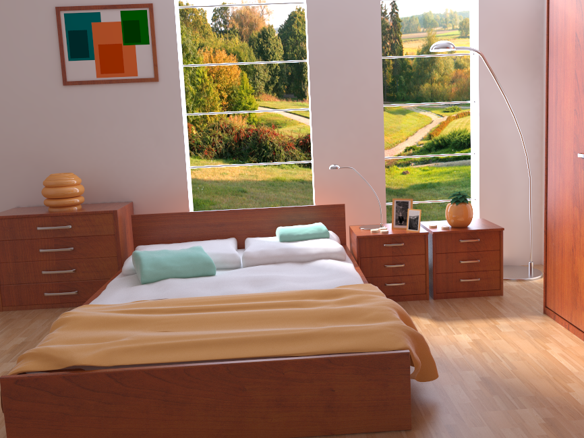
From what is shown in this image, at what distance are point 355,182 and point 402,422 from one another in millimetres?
2320

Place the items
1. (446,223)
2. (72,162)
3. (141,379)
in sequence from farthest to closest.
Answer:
(72,162) > (446,223) > (141,379)

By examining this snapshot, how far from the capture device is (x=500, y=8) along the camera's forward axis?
4.09m

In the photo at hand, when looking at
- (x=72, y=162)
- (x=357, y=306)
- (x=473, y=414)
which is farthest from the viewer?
(x=72, y=162)

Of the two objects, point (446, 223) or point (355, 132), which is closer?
point (446, 223)

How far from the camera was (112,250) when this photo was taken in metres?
3.88

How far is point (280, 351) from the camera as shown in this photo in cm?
217

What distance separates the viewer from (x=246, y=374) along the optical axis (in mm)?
2118

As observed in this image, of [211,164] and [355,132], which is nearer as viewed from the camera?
[355,132]

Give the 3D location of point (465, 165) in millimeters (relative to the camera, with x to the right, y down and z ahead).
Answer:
(1776, -551, 6057)

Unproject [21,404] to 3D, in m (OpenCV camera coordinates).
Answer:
(-0.94, 0.64, 2.11)

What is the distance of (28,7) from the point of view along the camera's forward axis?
401cm

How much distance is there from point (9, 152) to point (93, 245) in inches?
38.1

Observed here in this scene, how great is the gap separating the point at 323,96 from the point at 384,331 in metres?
2.29

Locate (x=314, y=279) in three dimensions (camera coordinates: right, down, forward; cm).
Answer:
(12, 32, 316)

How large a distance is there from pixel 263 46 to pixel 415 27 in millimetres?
1550

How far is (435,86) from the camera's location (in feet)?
19.7

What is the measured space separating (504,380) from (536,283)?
1582 millimetres

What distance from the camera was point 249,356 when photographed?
2.14 m

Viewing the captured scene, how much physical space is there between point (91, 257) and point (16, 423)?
6.06 feet

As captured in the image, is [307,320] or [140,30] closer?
[307,320]

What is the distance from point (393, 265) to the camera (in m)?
3.62

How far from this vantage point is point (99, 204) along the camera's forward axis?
4.19 m
